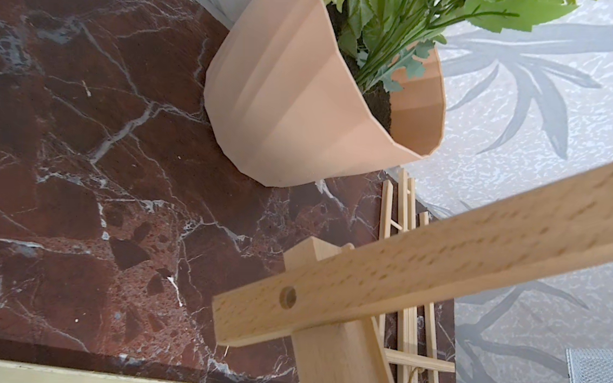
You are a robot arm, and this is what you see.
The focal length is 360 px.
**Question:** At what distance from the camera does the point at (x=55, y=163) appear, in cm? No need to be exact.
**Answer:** Its depth is about 28 centimetres.

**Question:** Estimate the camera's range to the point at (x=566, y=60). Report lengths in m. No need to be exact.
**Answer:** Roughly 0.47 metres.

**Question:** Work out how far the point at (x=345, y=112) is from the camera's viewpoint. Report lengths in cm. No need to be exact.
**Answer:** That's 27 centimetres.

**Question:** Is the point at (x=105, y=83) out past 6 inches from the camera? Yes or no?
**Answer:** Yes.

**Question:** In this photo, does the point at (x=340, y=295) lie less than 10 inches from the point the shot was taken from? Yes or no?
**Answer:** Yes.

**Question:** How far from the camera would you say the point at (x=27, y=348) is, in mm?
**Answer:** 237 millimetres.

